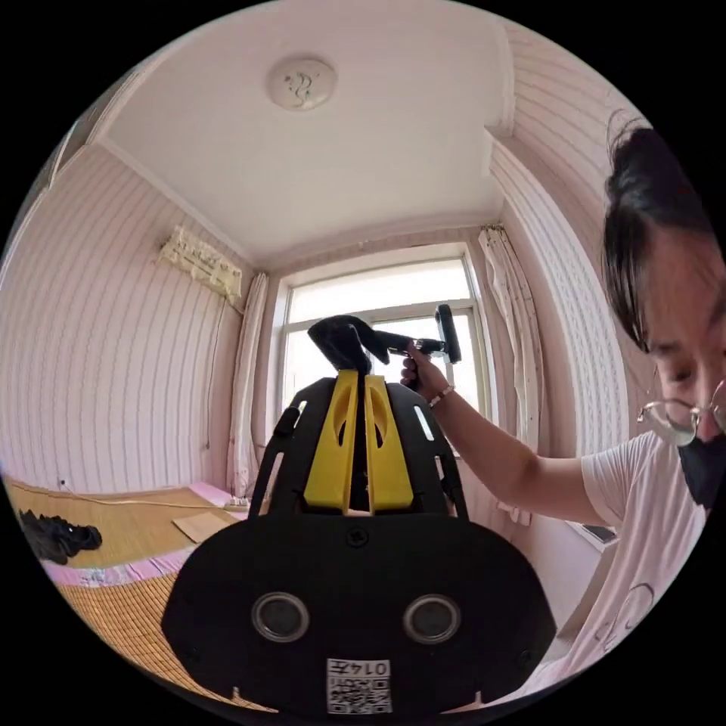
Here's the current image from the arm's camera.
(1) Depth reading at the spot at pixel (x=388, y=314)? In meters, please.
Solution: Approximately 2.30 meters.
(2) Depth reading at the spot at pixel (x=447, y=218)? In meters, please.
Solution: Approximately 1.81 meters.
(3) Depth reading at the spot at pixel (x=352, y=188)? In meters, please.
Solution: Approximately 1.56 meters.
